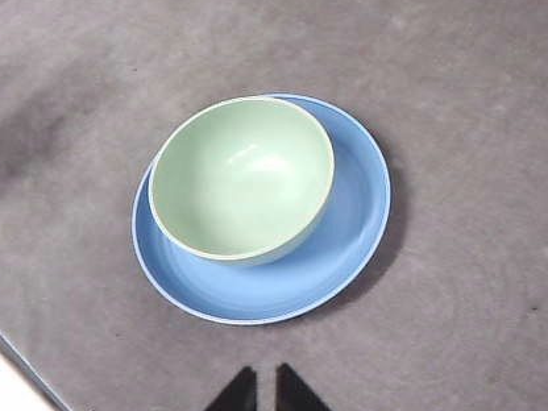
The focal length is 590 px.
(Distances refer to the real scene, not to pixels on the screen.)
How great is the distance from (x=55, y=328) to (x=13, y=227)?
112mm

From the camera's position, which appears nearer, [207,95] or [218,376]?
[218,376]

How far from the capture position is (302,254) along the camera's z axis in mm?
435

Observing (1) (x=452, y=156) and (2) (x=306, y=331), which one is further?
(1) (x=452, y=156)

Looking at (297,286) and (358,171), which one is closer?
(297,286)

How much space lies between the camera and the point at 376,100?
1.650 ft

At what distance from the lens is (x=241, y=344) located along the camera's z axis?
1.377ft

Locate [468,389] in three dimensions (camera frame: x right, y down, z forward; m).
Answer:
(0.123, 0.117, 0.373)

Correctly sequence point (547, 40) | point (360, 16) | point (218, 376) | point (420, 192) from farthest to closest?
point (360, 16) > point (547, 40) > point (420, 192) > point (218, 376)

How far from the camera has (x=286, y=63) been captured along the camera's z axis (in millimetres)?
545

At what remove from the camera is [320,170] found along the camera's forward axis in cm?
42.9

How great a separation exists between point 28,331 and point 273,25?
34.8 centimetres

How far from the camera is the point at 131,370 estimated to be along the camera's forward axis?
427 mm

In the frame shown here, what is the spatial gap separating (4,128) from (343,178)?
340 millimetres

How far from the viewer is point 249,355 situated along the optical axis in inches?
16.34

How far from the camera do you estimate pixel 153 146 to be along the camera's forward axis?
529 mm

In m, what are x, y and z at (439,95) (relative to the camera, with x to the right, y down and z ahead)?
(0.134, -0.089, 0.492)

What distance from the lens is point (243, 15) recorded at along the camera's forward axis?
0.588m

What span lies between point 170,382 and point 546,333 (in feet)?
0.835

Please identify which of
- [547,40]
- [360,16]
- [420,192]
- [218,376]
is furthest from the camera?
[360,16]

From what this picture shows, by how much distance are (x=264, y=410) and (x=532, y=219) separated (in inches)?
9.03

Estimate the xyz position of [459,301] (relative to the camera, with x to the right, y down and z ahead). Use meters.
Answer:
(0.125, 0.065, 0.403)

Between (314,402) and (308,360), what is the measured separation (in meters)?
0.311
